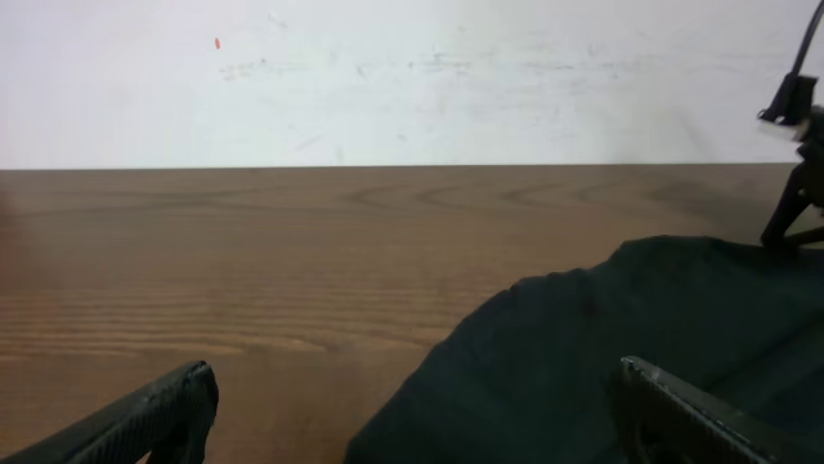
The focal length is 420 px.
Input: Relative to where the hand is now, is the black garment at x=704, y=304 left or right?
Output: Confirmed: right.
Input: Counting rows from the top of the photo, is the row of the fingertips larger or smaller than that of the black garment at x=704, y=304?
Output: The row number is larger for the fingertips.
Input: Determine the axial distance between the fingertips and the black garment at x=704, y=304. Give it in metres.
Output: 0.23 metres along the approach axis.
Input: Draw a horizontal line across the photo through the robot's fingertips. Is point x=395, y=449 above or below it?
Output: Point x=395, y=449 appears below the robot's fingertips in the photo.
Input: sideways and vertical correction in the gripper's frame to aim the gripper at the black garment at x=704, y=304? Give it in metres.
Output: You'd move 0.25 metres to the right and 0.14 metres down.
